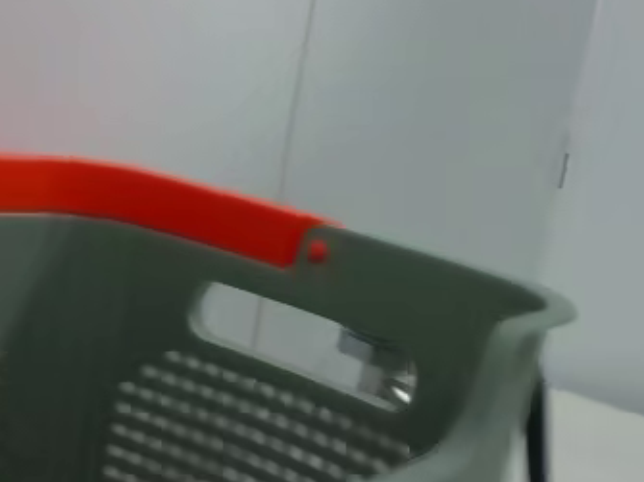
* **real distance pixel (360,338) to pixel (254,417):** 16 cm
* **real distance pixel (114,361) to pixel (75,296):** 3 cm
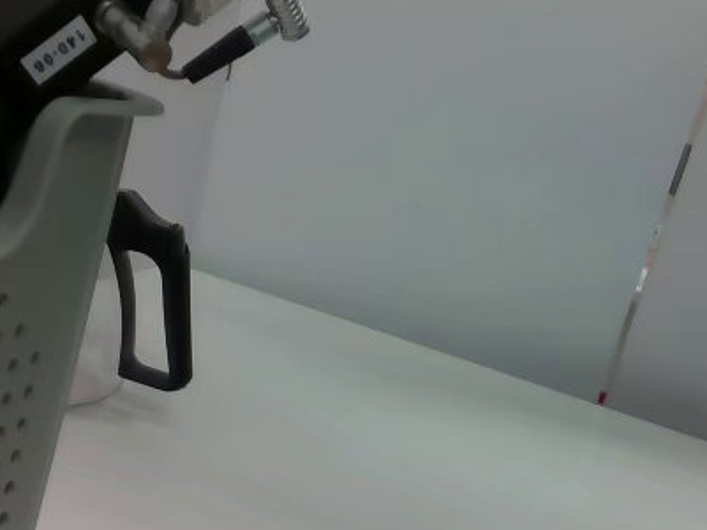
* **real distance pixel (512,6) to pixel (409,205):** 18 cm
* **real distance pixel (399,502) to pixel (528,240):** 40 cm
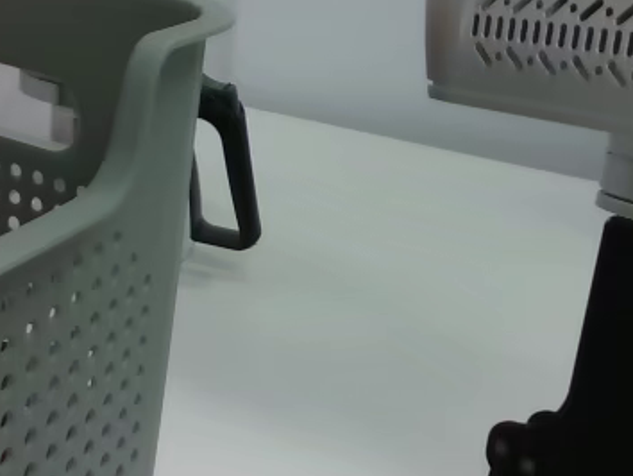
* **real distance pixel (333,306) to pixel (131,102):** 34 cm
* **real distance pixel (261,351) to pixel (165,188):** 24 cm
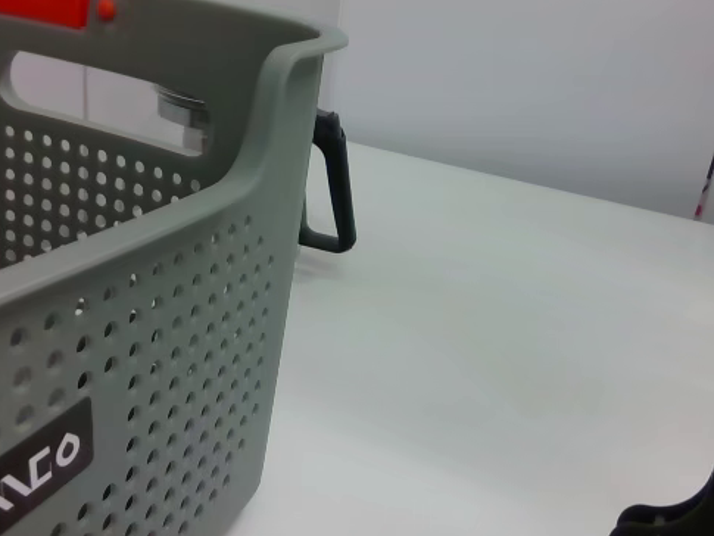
* **real distance pixel (638,131) to pixel (267,393):** 65 cm
* **real distance pixel (72,187) to pixel (62,249):** 22 cm
